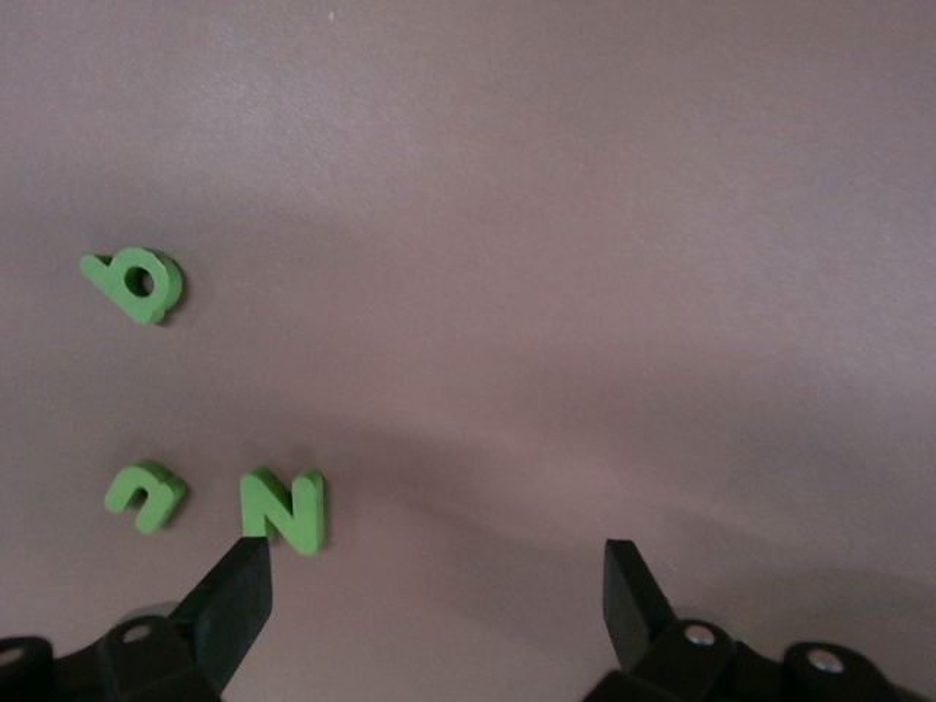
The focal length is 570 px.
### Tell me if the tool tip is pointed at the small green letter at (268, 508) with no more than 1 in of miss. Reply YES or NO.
NO

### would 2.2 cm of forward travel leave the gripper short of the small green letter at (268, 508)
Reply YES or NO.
YES

